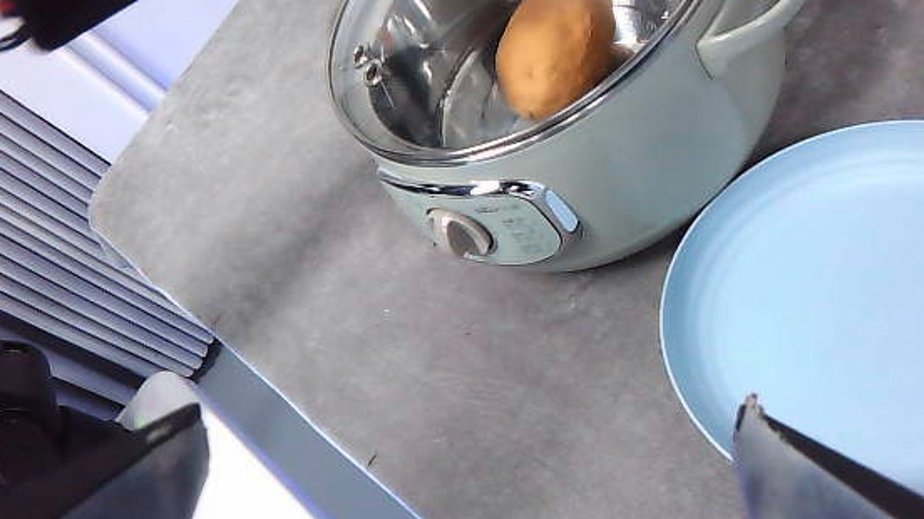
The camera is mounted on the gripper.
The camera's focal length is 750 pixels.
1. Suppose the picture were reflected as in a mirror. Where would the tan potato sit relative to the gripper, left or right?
left
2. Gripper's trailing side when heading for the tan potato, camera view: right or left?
left
